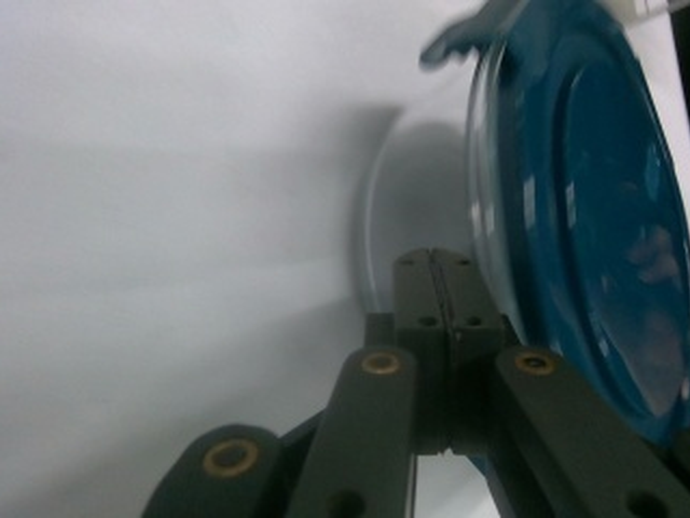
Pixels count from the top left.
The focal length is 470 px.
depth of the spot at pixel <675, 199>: 16.6 cm.
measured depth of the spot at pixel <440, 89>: 19.3 cm.
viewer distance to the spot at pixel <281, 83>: 14.0 cm.
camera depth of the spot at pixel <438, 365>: 8.0 cm.
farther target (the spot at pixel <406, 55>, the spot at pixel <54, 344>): The spot at pixel <406, 55>.
